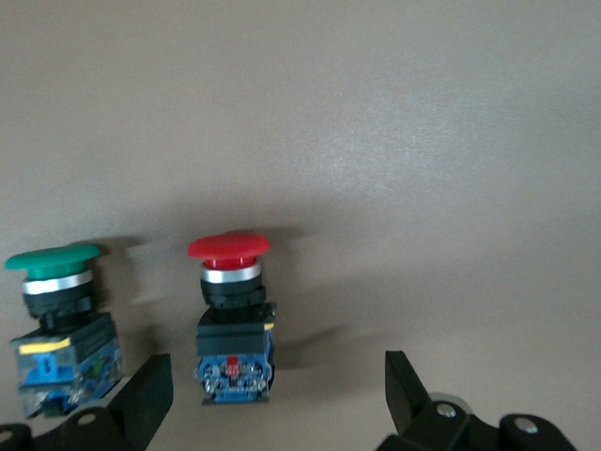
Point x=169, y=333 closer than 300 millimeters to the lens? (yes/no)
Yes
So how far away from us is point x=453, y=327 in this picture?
199 millimeters
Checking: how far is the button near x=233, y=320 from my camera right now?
178 millimeters
